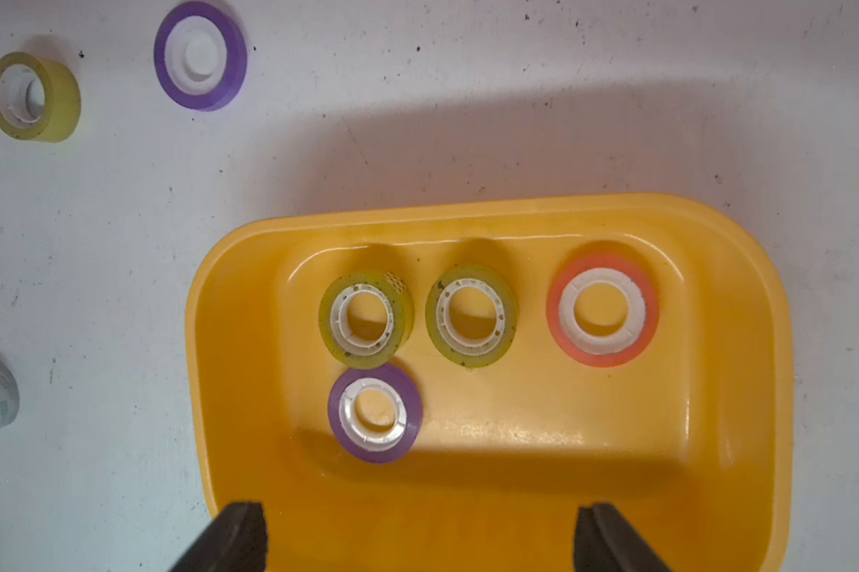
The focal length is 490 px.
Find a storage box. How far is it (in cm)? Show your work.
Pixel: (750, 363)
Opposite edges: (195, 433), (791, 402)
Size in the image = √((791 − 195)² + (433 − 402)²) = 597 px
Real size ≈ 25.0 cm
Depth = focal length × real size / size in the image = 490 × 25.0 / 597 = 20.5 cm
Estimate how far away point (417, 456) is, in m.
0.273
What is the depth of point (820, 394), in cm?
23.0
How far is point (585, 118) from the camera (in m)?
0.239
